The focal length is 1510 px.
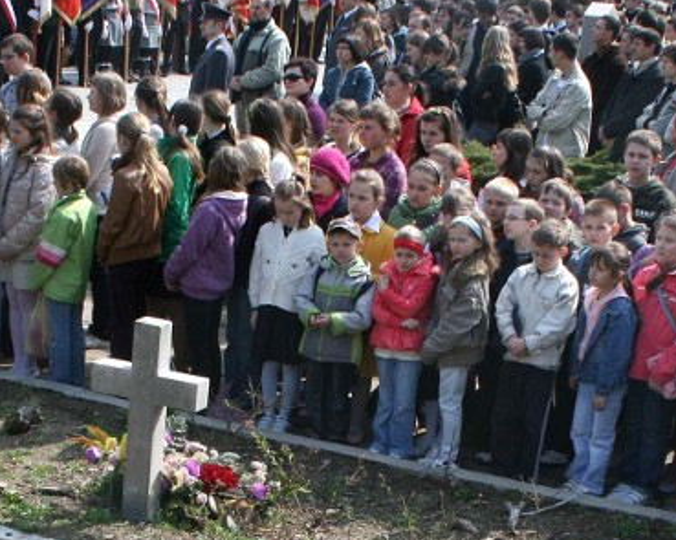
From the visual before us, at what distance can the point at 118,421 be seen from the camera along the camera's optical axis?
8727mm

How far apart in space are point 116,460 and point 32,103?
383 centimetres

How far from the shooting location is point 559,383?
333 inches

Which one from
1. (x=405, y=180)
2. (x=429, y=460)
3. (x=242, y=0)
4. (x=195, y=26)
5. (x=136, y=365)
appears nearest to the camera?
(x=136, y=365)

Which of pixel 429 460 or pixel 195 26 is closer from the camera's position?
pixel 429 460

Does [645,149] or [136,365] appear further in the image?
[645,149]

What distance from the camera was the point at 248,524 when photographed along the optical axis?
23.9ft

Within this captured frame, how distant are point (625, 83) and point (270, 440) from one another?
17.5ft

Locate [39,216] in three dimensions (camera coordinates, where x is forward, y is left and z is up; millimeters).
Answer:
(9366, 1821, 322)

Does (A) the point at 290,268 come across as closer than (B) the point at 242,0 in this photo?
Yes

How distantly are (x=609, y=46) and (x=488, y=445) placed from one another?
19.4 feet

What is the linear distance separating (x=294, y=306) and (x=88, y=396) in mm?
1415

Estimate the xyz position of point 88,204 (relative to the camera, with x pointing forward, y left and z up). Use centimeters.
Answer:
(933, 152, 40)

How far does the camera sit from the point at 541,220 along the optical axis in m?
8.45

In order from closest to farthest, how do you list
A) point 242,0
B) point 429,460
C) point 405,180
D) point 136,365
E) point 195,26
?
1. point 136,365
2. point 429,460
3. point 405,180
4. point 242,0
5. point 195,26

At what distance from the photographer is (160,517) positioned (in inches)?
285

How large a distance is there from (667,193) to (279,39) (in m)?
5.86

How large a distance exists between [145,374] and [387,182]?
10.7ft

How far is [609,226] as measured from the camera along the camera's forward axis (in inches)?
320

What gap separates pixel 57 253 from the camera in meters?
9.16

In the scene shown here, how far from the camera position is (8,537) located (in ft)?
23.0

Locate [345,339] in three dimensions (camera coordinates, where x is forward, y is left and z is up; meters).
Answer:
(8.54, -0.04, -0.39)

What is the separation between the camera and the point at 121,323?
9.37 metres
